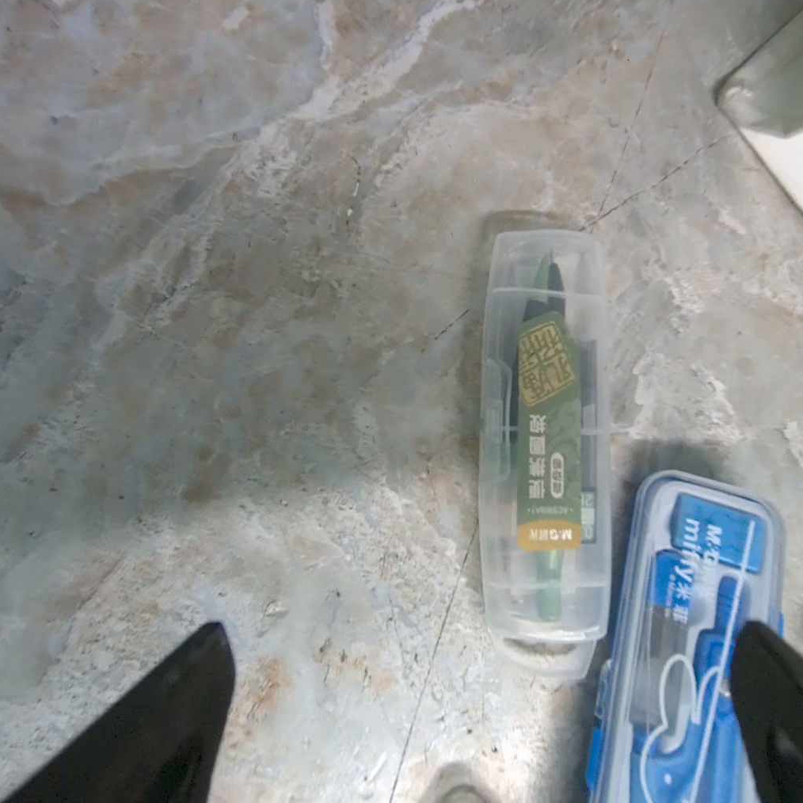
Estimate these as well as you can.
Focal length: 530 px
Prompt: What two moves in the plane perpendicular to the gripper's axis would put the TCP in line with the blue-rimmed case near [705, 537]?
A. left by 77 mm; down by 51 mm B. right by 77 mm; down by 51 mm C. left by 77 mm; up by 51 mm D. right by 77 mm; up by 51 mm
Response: B

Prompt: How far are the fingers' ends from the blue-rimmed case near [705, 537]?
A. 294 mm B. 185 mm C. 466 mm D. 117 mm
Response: D

